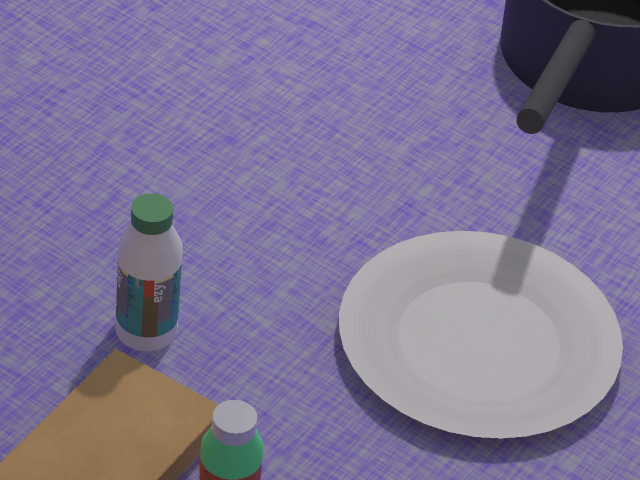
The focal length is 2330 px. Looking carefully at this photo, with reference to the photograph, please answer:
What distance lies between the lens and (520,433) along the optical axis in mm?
1692

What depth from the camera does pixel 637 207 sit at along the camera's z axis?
6.232ft

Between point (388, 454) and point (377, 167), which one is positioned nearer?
point (388, 454)

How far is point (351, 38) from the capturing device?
2025 mm

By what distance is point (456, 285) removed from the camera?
1.81 meters

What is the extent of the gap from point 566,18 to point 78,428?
562 mm

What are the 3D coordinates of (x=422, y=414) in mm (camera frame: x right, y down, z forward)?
(75, 127, 1698)

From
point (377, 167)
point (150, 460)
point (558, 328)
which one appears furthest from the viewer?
point (377, 167)

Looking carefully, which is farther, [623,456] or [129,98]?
[129,98]

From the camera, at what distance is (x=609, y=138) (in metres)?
1.96

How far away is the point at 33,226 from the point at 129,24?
264mm

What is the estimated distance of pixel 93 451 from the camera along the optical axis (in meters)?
1.63

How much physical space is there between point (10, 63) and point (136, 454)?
464 mm

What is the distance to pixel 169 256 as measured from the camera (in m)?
1.68

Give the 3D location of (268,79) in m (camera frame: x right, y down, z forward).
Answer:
(-0.044, -0.136, 1.976)

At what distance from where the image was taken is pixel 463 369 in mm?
1748

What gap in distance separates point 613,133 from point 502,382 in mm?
316

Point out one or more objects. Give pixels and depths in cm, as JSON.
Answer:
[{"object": "plate", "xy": [480, 334], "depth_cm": 177.5}]
